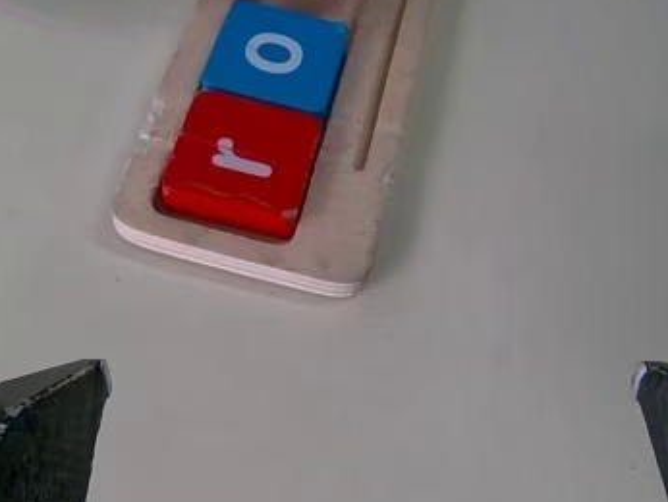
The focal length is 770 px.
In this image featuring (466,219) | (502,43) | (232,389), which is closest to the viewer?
(232,389)

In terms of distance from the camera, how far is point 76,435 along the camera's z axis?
8.9 cm

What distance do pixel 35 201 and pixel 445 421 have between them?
10.6 cm

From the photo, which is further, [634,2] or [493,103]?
[634,2]

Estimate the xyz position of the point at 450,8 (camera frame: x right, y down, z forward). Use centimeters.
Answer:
(3.3, -6.9, 22.7)

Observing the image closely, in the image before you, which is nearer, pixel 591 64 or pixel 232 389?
pixel 232 389

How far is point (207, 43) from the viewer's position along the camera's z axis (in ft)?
0.65

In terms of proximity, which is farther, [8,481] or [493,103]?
[493,103]

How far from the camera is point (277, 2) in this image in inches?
8.44

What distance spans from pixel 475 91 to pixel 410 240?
5.2 cm

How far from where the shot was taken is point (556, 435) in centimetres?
16.8

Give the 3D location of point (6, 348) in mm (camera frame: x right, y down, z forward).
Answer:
(-69, 20, 156)

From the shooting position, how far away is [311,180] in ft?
0.61

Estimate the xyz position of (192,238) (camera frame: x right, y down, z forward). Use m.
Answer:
(-0.032, -0.003, 0.170)

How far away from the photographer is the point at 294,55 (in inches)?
7.78

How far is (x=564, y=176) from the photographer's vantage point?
20.4 centimetres

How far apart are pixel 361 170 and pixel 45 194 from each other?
75 millimetres

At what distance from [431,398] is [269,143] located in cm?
7.0

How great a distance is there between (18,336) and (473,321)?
0.10 meters

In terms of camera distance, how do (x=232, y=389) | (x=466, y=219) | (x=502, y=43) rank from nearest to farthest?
(x=232, y=389), (x=466, y=219), (x=502, y=43)

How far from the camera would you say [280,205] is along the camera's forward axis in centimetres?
17.3

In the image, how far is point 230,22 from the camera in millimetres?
200

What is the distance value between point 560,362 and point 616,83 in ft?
0.30
